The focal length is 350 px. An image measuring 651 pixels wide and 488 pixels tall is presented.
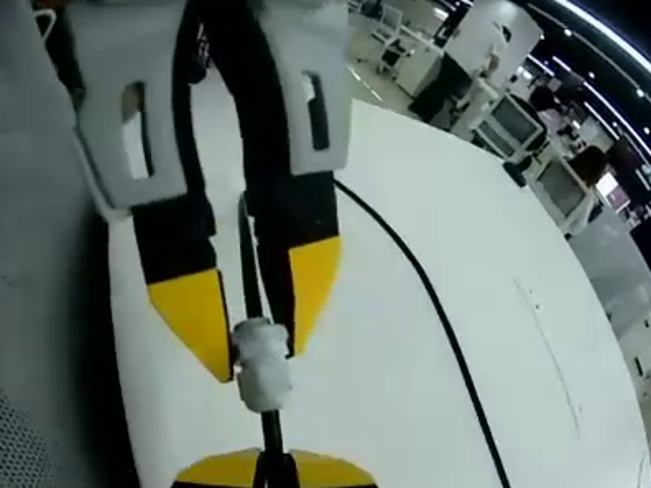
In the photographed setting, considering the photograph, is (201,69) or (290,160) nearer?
(290,160)

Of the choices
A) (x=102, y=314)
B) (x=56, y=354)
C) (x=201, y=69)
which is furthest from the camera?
(x=201, y=69)

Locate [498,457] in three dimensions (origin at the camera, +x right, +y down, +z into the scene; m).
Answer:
(0.193, 0.213, 0.283)

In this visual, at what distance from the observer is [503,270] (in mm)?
528

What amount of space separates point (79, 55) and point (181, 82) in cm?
2.9

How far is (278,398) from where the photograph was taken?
10.4 centimetres

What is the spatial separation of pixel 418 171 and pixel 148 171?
1.837ft

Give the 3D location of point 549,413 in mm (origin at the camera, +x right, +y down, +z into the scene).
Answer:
(328, 218, 374)

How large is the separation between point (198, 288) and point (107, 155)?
0.148 feet

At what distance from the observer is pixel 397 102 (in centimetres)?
380.2

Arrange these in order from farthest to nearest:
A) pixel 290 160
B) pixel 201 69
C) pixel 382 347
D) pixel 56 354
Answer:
pixel 201 69 > pixel 382 347 > pixel 56 354 > pixel 290 160

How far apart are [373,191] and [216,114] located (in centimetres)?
23.3

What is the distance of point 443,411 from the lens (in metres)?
0.287

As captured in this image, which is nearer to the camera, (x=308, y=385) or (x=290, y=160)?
(x=290, y=160)

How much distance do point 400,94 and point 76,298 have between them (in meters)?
4.585

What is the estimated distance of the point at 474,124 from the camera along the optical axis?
285.3 cm

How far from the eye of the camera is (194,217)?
8.8 centimetres

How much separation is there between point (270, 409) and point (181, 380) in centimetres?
12.7

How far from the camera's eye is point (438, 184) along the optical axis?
1.955ft

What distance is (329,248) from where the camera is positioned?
113 millimetres

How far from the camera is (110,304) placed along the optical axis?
21.1 cm

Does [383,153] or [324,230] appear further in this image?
[383,153]

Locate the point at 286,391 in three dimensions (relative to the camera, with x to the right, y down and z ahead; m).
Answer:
(-0.012, 0.048, 0.106)
